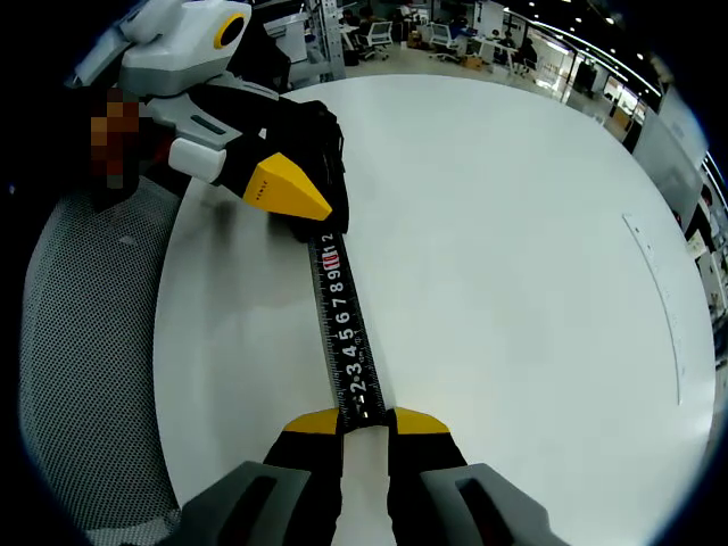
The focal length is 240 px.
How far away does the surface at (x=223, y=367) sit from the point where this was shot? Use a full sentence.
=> In camera coordinates, the surface at (x=223, y=367) has a depth of 0.140 m.
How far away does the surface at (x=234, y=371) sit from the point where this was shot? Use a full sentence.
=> In camera coordinates, the surface at (x=234, y=371) has a depth of 0.139 m.
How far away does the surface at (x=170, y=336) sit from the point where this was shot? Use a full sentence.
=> In camera coordinates, the surface at (x=170, y=336) has a depth of 0.151 m.
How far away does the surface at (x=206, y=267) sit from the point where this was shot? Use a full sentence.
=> In camera coordinates, the surface at (x=206, y=267) has a depth of 0.175 m.
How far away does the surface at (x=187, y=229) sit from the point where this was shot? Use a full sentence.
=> In camera coordinates, the surface at (x=187, y=229) has a depth of 0.198 m.
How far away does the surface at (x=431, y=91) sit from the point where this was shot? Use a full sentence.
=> In camera coordinates, the surface at (x=431, y=91) has a depth of 0.294 m.
